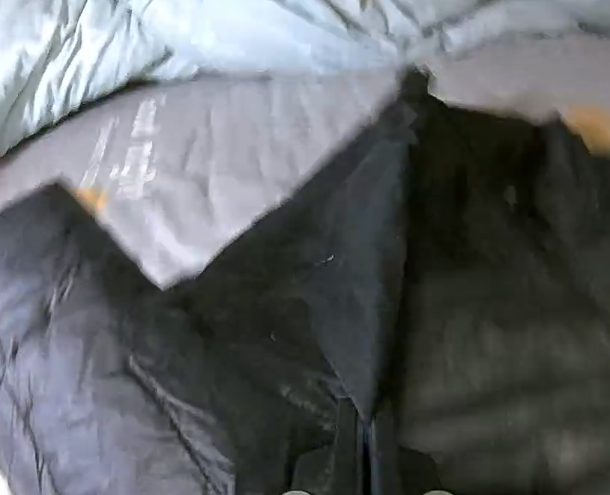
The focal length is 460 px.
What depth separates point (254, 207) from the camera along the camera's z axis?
37.6 cm

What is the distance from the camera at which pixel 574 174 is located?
283 millimetres

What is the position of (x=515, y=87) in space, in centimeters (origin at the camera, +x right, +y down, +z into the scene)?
(23.1, -18.6, 46.1)

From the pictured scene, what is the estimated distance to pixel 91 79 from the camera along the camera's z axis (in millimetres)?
525

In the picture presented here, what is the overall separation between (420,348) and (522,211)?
0.135 metres

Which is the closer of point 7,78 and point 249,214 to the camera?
point 249,214

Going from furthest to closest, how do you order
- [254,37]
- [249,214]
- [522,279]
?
[254,37], [249,214], [522,279]

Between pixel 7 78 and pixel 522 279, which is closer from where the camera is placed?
pixel 522 279

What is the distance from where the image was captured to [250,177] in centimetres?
41.0

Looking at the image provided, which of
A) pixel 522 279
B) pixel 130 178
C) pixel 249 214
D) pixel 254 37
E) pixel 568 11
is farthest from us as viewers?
pixel 568 11

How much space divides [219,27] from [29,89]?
0.830 feet

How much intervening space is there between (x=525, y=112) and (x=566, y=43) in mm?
269

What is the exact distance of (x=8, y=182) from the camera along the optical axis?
494 mm

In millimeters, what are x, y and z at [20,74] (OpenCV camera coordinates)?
(-345, -214, 451)

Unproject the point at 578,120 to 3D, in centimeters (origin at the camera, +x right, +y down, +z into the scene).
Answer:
(27.6, -13.8, 40.2)

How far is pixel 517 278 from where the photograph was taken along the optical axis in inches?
9.57

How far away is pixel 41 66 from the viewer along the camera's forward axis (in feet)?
1.561

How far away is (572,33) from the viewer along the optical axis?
0.591 m

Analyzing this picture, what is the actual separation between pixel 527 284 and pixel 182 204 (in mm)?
284

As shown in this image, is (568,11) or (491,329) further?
(568,11)

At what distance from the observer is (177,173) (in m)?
0.432

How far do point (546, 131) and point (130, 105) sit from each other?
1.644 feet

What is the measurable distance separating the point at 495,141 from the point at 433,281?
5.74 inches
